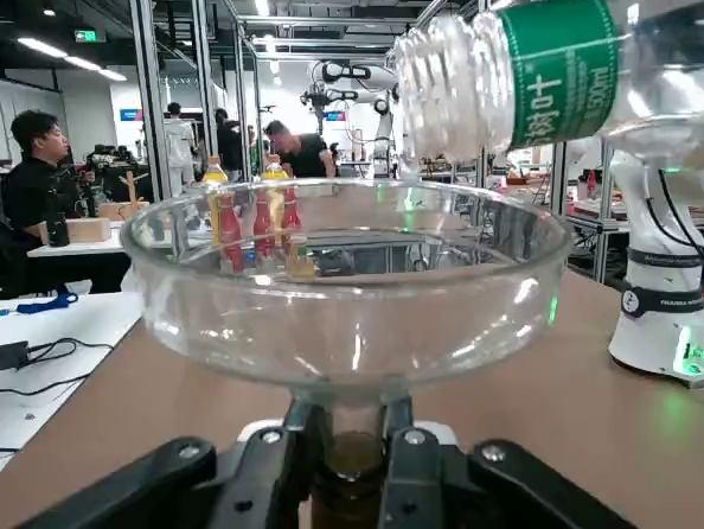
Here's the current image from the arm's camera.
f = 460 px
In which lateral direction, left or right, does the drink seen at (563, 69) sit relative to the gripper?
Looks like right.

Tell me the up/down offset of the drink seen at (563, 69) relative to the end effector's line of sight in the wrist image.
12.0 centimeters up relative to the gripper axis.

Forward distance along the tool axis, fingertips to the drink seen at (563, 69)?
4.9 centimeters in the pointing direction.

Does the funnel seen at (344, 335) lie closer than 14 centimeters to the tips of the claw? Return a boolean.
true

